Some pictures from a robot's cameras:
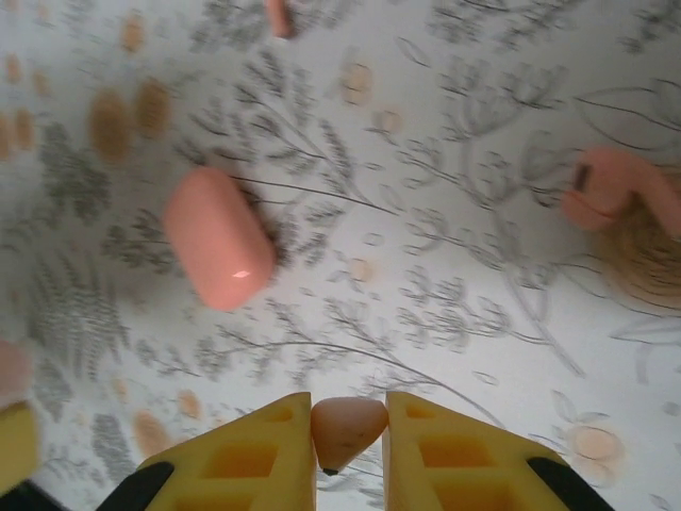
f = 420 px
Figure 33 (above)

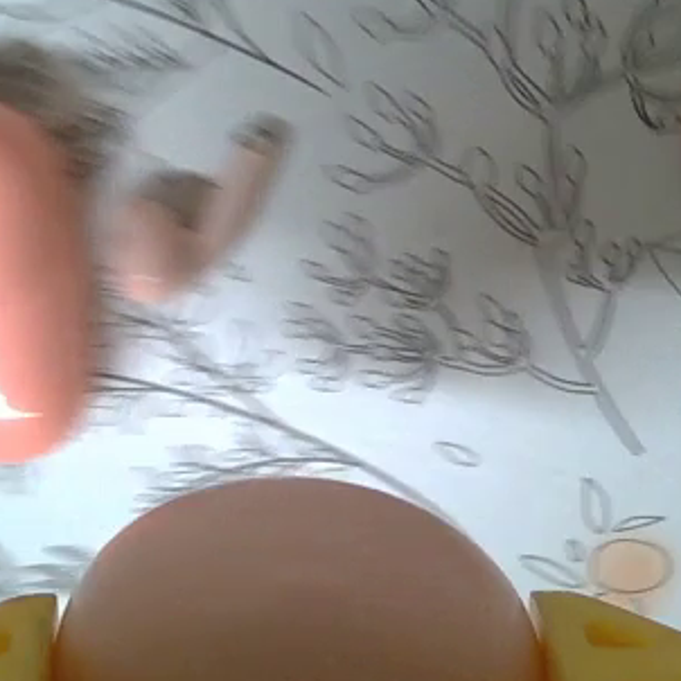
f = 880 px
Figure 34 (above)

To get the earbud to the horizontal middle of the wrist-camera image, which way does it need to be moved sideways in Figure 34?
right
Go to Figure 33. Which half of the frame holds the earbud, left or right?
right
